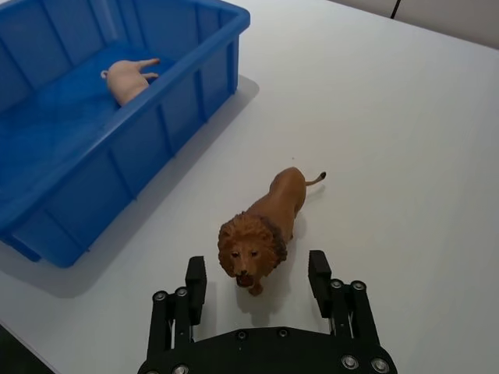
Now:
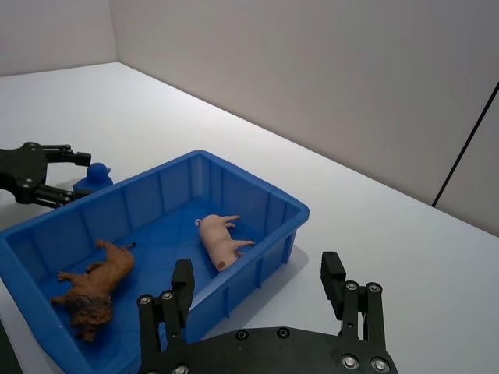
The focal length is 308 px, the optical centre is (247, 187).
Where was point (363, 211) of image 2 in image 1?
[315, 33]
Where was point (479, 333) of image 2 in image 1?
[442, 125]
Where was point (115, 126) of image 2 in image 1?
out of view
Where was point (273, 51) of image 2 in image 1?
out of view
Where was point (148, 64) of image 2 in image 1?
out of view
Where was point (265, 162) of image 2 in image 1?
out of view
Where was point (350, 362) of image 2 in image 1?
on the gripper
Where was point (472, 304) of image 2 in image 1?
[435, 101]
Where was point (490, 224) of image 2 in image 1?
[451, 25]
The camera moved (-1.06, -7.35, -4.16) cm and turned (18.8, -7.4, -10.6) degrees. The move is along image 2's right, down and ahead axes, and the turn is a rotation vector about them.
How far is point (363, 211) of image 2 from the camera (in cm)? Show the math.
Match in image 1: (315, 33)
Lens distortion: small
Corrected for the turn = (315, 33) rotated by (-18.8, 7.4, 10.6) degrees = (367, 158)
Disparity in y = 158 - 211 = -53 px
Pixels from centre = 158 - 187 = -29 px
Depth = (focal length · move down - pixels from centre · move ahead) / disparity = (308 · (-7.35) - (-29) · (-4.16)) / (-53) = (-2263.8 - 120.64) / (-53) = -2384.44 / (-53) = 45.0 cm
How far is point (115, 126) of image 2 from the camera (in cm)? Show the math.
Match in image 1: out of view, so can't triangulate
Depth by eye ≈ 61.1 cm
